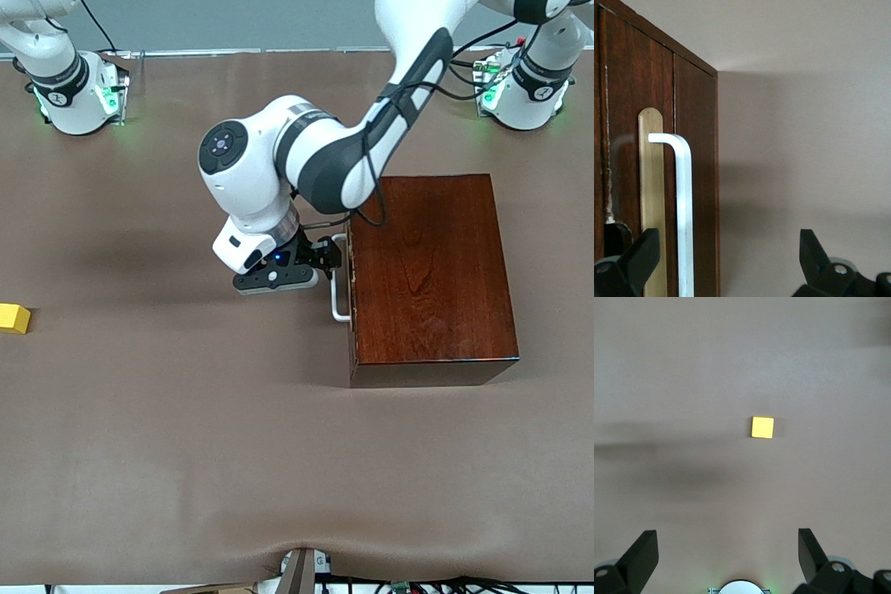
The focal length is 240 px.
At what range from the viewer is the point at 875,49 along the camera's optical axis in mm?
281

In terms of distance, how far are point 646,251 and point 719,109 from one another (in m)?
0.238

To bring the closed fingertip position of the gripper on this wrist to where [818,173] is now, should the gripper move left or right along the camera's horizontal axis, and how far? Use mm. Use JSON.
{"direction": "right", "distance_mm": 106}

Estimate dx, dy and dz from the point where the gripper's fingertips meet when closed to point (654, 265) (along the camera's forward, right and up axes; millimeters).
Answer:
(-21, -44, -6)

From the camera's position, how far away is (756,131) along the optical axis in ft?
1.073

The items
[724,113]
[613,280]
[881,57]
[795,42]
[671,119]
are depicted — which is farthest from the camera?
[724,113]

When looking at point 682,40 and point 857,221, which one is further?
point 682,40

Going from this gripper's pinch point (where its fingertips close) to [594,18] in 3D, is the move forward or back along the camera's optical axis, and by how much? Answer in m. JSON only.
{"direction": "back", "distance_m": 0.018}

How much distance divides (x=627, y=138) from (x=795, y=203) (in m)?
0.224

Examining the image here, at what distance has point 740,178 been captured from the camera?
0.336 metres

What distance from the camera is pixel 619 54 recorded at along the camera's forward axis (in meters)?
0.162

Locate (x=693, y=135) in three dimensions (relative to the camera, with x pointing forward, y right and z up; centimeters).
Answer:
(27.0, -5.5, 1.4)

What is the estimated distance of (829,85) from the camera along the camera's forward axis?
298 mm

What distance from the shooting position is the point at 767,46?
0.318m

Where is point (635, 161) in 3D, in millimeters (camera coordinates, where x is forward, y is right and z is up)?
(178, -79, -9)

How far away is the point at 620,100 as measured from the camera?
0.164 meters

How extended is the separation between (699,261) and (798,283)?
0.138 meters

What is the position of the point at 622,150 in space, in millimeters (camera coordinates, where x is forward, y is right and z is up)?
(165, -83, -2)

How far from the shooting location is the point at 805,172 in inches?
12.17

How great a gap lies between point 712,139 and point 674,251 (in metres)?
0.149

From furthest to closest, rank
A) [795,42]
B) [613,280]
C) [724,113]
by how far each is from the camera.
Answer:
[724,113], [795,42], [613,280]

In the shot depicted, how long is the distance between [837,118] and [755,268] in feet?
0.765

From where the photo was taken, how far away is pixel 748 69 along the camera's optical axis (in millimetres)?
327

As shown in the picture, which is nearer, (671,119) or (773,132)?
(671,119)

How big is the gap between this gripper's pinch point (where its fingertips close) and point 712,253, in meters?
0.181

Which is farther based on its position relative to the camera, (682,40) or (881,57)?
(682,40)

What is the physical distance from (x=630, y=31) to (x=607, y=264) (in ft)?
0.498
